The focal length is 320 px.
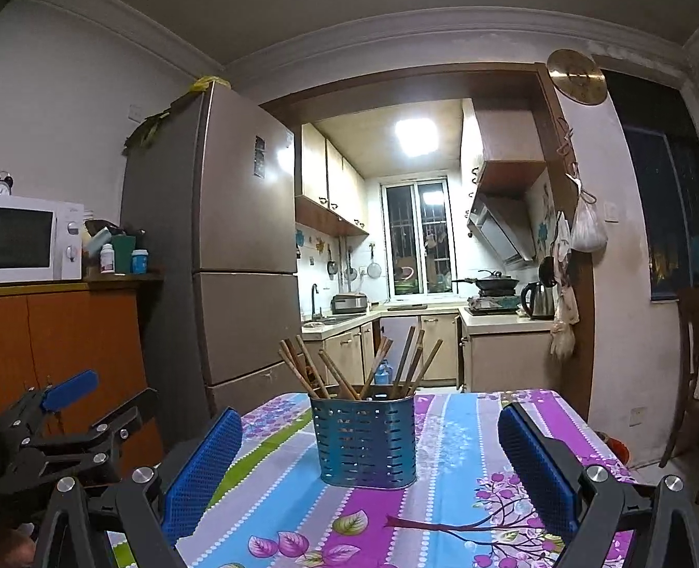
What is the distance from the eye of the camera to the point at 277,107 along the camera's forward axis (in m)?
1.60

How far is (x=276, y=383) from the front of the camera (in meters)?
1.16

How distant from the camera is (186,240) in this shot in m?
0.93

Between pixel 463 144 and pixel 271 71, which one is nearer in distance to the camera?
pixel 271 71

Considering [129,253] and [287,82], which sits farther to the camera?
[287,82]

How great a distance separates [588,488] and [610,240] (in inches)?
60.00

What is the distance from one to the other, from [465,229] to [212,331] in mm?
3106

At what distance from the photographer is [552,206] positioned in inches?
59.41

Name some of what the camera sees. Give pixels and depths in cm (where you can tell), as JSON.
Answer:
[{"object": "microwave", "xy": [17, 239]}, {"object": "tall brown fridge", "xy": [235, 270], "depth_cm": 103.2}, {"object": "orange cabinet", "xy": [59, 353]}, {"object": "single dark chopstick", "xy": [402, 361]}]

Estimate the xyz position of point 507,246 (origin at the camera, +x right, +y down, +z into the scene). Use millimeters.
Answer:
(1234, -320, 2292)

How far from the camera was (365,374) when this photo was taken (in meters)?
2.50

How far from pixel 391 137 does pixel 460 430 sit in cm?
261.8

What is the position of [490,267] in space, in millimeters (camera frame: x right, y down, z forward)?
(1504, -194, 3202)

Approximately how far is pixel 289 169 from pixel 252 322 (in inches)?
28.23

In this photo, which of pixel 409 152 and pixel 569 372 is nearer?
pixel 569 372

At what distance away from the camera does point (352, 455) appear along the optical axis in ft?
1.31

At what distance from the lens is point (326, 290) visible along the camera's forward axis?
331.6 cm

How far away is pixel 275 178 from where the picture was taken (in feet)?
4.17
